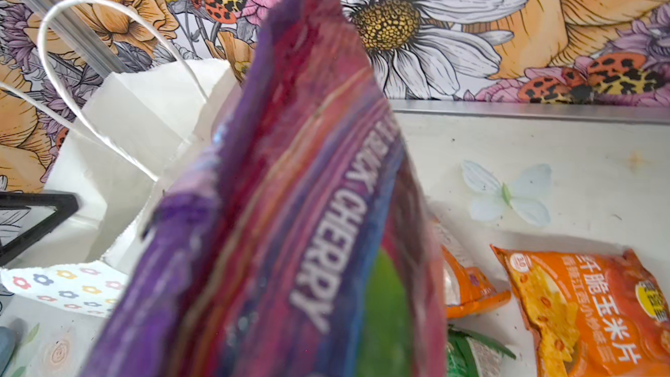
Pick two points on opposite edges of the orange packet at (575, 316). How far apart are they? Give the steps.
True size: about 11.7 cm
Opposite edges: (531, 331), (659, 289)
Apparent size = sqrt((659 - 531)^2 + (331 - 289)^2) = 135 px
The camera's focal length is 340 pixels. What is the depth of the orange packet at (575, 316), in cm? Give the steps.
Distance = focal length * true size / apparent size = 340 * 11.7 / 135 = 29.5 cm
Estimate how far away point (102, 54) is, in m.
0.754
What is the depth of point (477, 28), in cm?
43.7
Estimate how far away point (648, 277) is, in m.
0.320
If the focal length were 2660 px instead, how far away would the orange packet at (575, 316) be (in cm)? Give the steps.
Distance = focal length * true size / apparent size = 2660 * 11.7 / 135 = 230.5 cm
